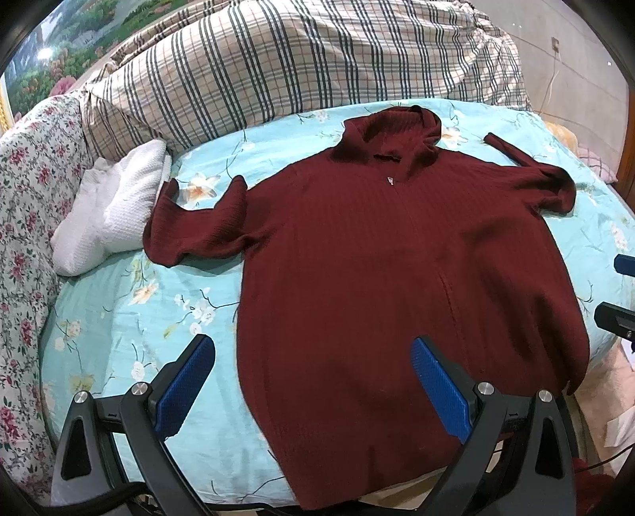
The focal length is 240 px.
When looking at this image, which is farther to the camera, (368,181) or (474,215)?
(368,181)

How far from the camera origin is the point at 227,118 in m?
0.515

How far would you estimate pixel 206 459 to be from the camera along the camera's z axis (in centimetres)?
17.5

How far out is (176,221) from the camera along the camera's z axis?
0.403 m

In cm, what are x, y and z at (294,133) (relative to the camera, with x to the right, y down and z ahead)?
(-4.2, -31.5, 52.0)

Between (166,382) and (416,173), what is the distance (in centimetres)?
45.3

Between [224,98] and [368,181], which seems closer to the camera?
[368,181]

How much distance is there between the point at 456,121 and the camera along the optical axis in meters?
0.478

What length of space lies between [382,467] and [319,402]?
0.290 ft

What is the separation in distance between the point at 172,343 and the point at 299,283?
18.2cm

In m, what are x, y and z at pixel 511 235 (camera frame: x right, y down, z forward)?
(0.267, -0.042, 0.247)

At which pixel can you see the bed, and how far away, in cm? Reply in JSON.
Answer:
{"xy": [131, 318], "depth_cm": 29.8}

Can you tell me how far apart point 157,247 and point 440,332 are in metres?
0.430

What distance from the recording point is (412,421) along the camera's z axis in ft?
0.579

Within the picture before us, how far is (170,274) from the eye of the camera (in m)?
0.341

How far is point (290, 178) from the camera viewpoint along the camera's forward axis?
420 mm

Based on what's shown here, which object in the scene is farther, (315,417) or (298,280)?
(298,280)

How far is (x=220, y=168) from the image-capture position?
49.5 cm
